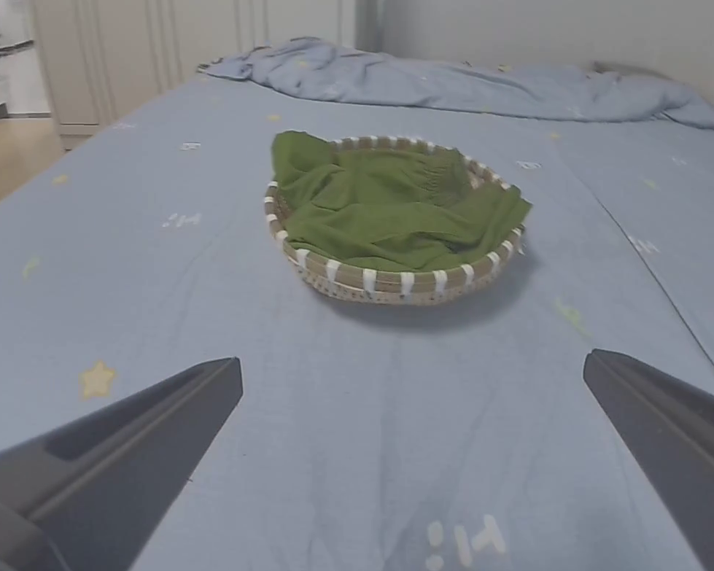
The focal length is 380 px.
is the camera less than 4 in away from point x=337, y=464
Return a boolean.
False
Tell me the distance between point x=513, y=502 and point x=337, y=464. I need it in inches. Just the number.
4.8
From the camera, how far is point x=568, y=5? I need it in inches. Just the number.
51.3
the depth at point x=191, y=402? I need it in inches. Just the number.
3.4
